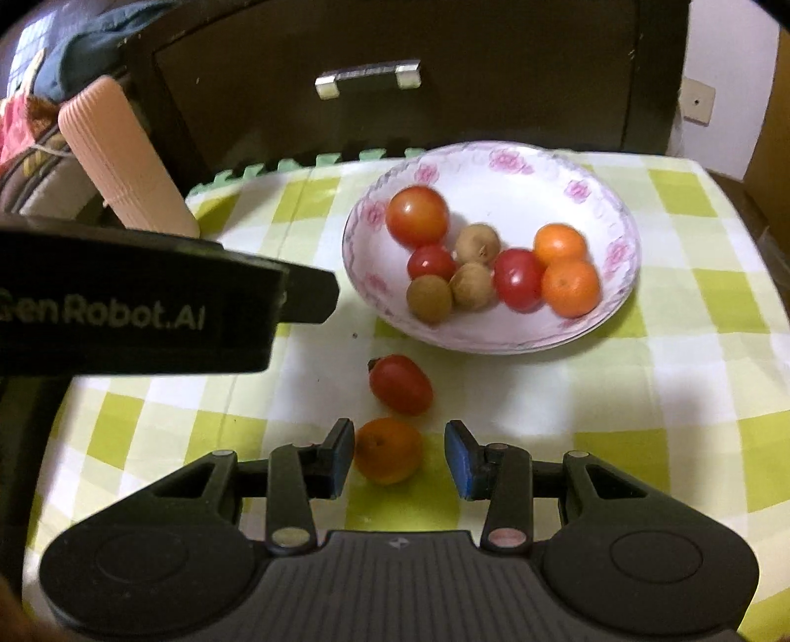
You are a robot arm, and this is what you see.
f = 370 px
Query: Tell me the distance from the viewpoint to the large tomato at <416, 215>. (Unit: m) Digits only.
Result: 0.209
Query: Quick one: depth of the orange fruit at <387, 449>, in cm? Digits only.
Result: 14.2
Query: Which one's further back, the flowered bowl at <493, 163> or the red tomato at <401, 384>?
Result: flowered bowl
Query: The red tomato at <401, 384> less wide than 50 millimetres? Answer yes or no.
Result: Yes
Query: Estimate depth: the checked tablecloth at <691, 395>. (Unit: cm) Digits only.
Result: 15.9
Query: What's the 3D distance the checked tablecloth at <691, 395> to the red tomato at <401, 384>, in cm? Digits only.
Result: 16.7
